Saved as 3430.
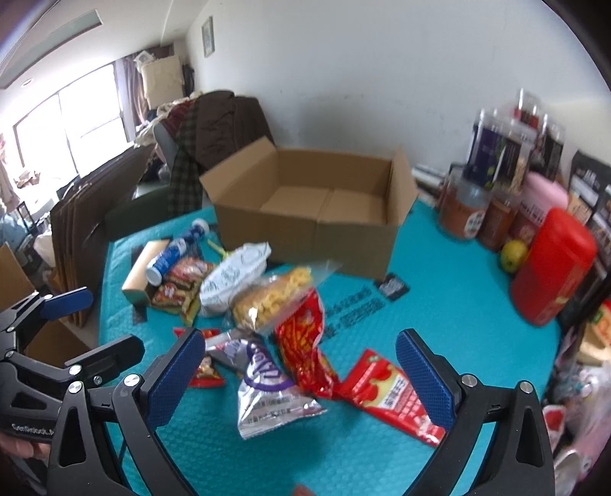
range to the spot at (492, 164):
23 cm
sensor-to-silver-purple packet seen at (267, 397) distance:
15 cm
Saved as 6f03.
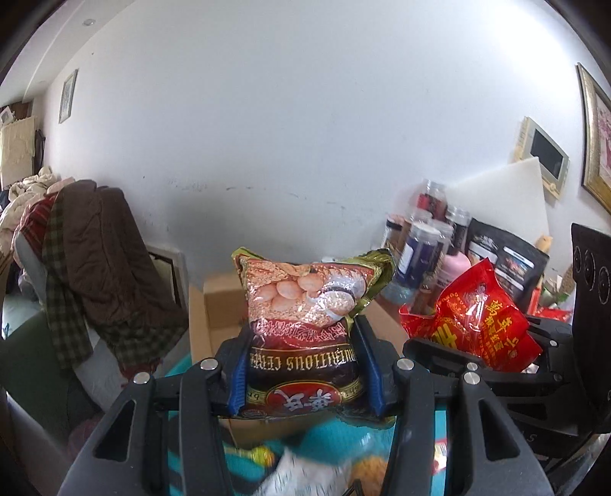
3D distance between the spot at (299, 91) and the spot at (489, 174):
54 cm
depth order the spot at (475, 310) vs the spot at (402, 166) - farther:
The spot at (402, 166)
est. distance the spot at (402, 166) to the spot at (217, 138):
53 cm
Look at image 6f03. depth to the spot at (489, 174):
44 cm
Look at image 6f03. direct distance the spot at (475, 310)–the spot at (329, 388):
11 cm
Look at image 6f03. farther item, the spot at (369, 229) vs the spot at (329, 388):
The spot at (369, 229)
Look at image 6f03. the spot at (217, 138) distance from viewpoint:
60 cm
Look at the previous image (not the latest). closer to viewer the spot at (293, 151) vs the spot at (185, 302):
The spot at (185, 302)
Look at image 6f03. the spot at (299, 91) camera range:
50 cm
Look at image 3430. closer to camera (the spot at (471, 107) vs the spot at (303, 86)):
The spot at (471, 107)
